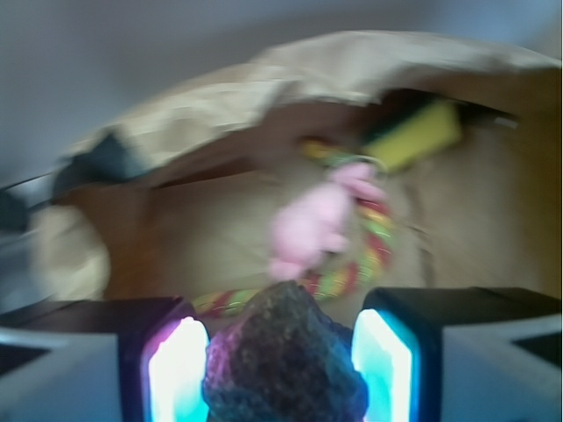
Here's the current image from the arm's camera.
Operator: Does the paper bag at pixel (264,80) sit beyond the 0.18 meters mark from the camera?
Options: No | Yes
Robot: No
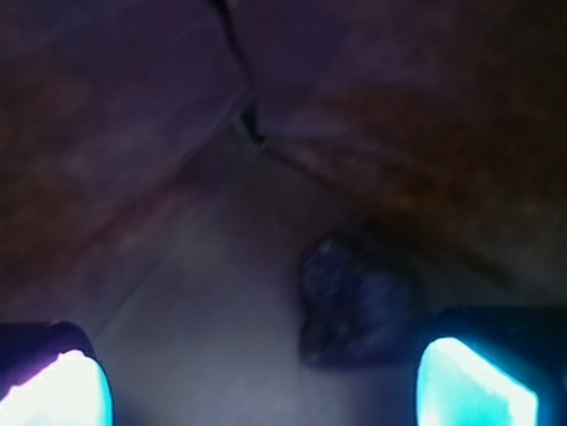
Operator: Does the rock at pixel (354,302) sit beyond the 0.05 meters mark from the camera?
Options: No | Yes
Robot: Yes
